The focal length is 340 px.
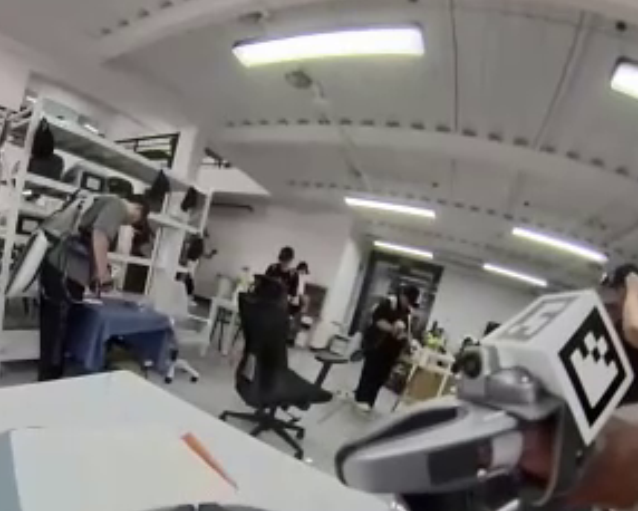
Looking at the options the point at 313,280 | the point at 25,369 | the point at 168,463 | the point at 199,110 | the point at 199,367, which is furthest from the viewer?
the point at 313,280

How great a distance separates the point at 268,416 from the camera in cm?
214.1

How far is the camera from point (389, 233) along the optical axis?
627.6 centimetres

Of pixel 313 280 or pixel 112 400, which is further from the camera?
pixel 313 280

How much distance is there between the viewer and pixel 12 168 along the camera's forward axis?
170.3 centimetres

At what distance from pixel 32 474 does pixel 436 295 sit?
638.0cm

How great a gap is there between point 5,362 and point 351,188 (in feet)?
16.70

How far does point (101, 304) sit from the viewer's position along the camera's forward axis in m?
1.89

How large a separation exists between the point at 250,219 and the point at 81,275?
415.7 centimetres

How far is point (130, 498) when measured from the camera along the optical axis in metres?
0.22

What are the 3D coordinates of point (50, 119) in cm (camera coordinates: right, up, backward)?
(-162.1, 101.8, -174.2)

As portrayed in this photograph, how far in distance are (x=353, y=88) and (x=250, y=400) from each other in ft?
8.92

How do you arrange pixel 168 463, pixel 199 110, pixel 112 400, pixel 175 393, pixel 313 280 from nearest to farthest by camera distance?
pixel 168 463, pixel 112 400, pixel 175 393, pixel 199 110, pixel 313 280

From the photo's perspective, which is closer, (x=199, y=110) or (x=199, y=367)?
(x=199, y=367)

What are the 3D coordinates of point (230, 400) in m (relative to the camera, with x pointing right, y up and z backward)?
(-0.696, -1.226, -2.629)

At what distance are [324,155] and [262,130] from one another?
2.762 ft

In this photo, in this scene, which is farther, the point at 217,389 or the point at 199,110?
the point at 199,110

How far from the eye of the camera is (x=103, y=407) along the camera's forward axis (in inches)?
20.08

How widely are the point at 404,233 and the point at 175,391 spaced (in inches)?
193.63

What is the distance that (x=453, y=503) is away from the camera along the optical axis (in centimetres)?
20.9

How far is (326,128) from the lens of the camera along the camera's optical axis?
12.729 ft

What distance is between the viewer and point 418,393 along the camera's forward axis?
13.380 feet

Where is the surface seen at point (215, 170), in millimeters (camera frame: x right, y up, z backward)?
(-1572, 1409, -5346)
